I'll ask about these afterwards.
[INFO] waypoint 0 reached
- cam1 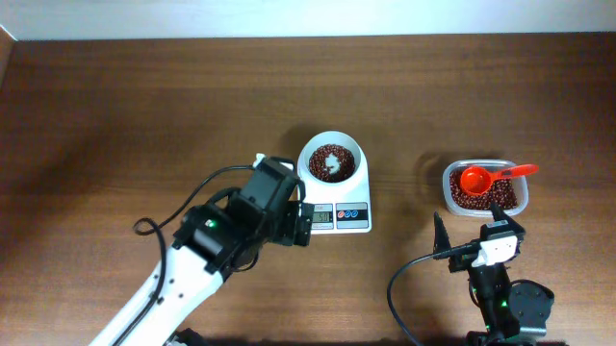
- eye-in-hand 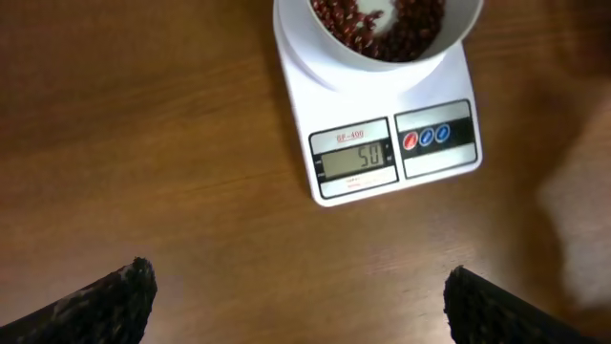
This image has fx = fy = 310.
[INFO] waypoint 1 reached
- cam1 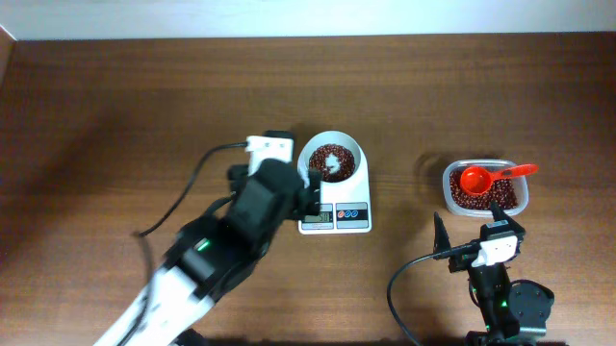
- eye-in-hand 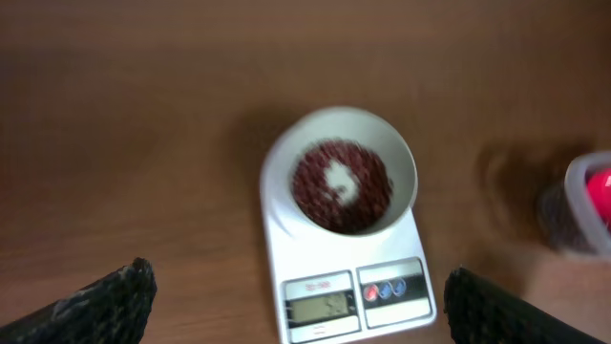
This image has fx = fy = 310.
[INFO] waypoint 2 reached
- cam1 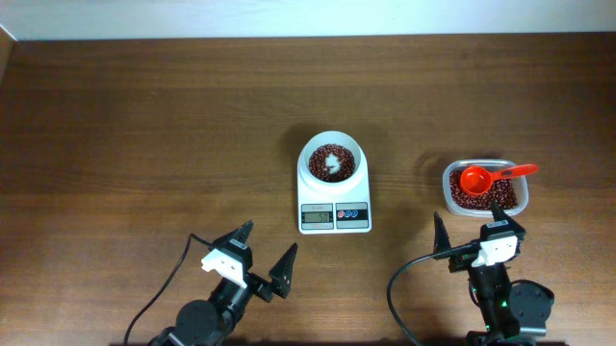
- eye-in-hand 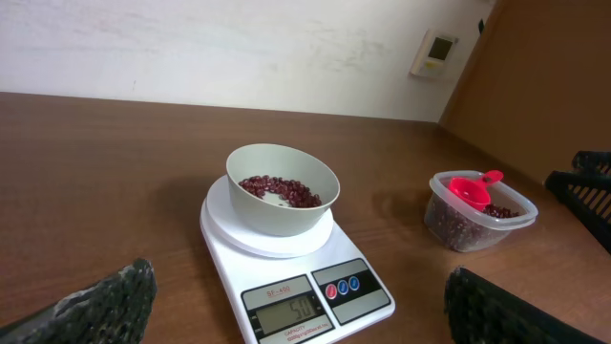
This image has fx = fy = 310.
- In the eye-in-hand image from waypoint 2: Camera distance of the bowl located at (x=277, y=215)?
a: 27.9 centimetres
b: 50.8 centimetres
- a
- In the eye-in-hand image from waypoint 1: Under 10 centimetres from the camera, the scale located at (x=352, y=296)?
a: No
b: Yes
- a
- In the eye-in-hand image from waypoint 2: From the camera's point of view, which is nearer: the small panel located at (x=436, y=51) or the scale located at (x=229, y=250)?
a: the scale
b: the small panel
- a
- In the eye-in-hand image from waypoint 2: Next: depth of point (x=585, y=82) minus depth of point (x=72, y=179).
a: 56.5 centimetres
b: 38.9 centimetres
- b
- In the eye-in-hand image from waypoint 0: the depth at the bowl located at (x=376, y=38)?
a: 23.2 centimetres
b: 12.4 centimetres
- a
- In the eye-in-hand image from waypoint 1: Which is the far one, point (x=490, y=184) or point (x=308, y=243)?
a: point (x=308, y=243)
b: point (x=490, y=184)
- b
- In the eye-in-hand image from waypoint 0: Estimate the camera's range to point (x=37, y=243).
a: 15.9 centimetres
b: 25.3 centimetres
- b
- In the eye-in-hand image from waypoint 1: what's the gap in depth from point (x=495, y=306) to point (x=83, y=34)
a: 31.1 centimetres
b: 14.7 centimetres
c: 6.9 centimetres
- a
